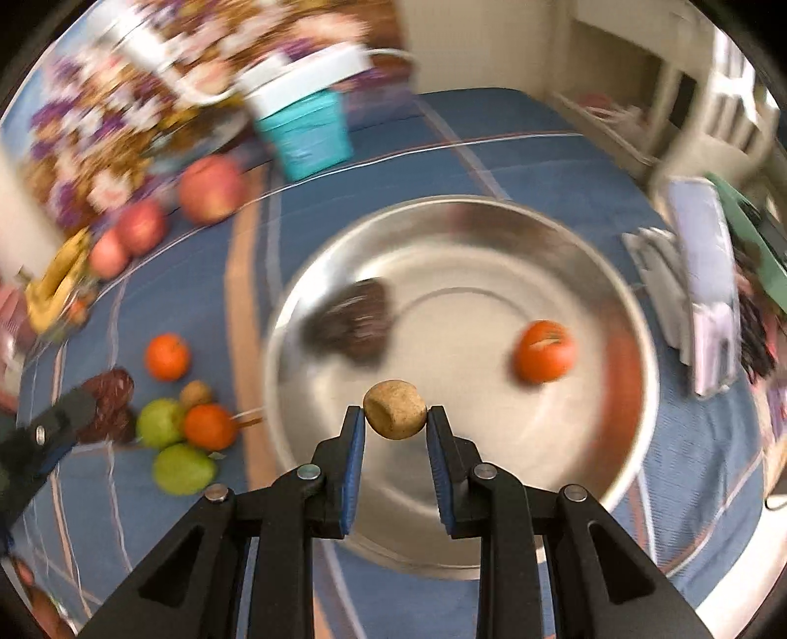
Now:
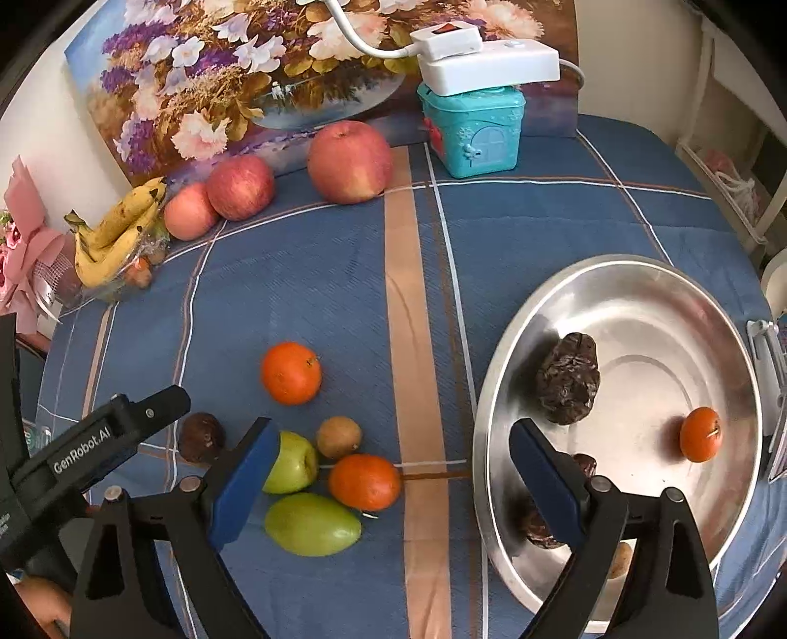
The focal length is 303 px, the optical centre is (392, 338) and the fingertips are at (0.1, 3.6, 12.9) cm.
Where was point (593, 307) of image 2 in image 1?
[390, 254]
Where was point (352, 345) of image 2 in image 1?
[206, 328]
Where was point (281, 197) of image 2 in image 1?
[173, 229]
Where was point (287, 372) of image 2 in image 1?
[158, 356]
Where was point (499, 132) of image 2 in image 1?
[321, 131]
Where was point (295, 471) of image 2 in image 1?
[163, 426]
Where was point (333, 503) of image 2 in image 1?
[192, 448]
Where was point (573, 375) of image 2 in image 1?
[349, 313]
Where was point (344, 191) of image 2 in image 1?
[203, 214]
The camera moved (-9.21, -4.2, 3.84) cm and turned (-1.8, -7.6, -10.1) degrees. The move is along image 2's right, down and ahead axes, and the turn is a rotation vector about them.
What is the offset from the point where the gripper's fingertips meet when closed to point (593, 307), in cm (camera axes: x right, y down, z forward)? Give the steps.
In image 1: (390, 254)
Lens distortion: too large to triangulate
Depth by eye ≈ 16.2 cm
Right of the camera ≈ 12.9 cm
Down from the camera ≈ -2.0 cm
From the fingertips = (right, down, depth) − fingertips = (12.9, -2.0, 16.2) − (0.1, 3.6, 12.9) = (12.8, -5.6, 3.3) cm
Between the fingers? no
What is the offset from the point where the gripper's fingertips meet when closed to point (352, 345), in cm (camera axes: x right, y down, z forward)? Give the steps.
In image 1: (206, 328)
Lens distortion: too large to triangulate
Depth by eye ≈ 19.3 cm
Right of the camera = (x − centre x) × depth ÷ focal length = (352 − 392) × 19.3 ÷ 303 = -2.5 cm
Down from the camera = (y − centre y) × depth ÷ focal length = (345 − 338) × 19.3 ÷ 303 = 0.4 cm
From the fingertips = (right, down, depth) − fingertips = (-2.5, 0.4, 19.3) − (0.1, 3.6, 12.9) = (-2.6, -3.2, 6.4) cm
Between the fingers? no
